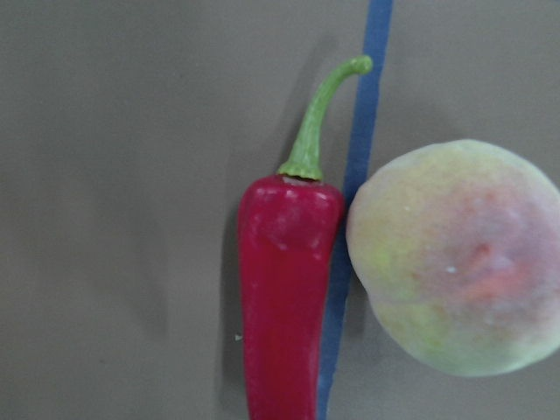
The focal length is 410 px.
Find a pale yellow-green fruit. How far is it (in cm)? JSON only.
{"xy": [453, 227], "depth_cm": 11.8}
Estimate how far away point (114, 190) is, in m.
0.178
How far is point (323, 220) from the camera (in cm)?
14.8
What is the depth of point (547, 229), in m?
0.116
